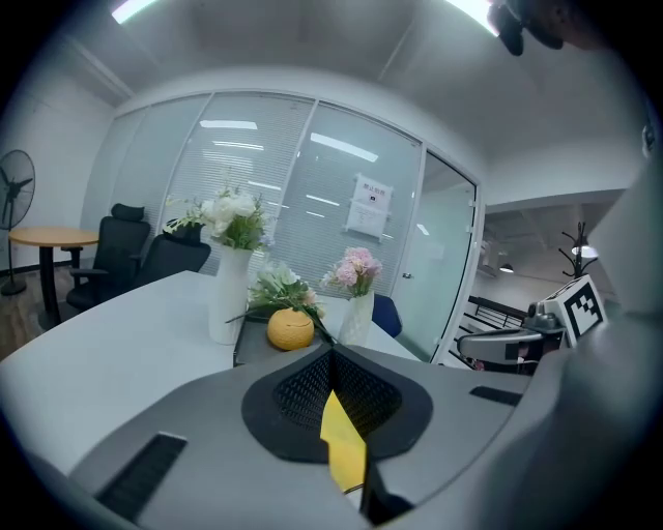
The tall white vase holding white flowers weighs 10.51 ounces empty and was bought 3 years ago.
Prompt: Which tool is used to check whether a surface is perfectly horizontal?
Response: A spirit level

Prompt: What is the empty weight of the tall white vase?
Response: The tall white vase weighs 10.51 ounces when empty.

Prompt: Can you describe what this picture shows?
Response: A wide-angle view of an office shows a white table with vases of flowers and a round orange object, with dark chairs and a glass partition behind and parts of a robot or gripper in front.

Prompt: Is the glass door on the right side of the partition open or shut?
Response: It looks shut

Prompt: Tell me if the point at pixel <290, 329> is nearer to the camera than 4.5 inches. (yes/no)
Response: No.

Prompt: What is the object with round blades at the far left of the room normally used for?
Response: It is used to move air around and keep people cool.

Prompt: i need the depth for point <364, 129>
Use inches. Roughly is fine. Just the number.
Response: 46

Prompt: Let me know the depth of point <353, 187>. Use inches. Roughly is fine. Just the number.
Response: 48

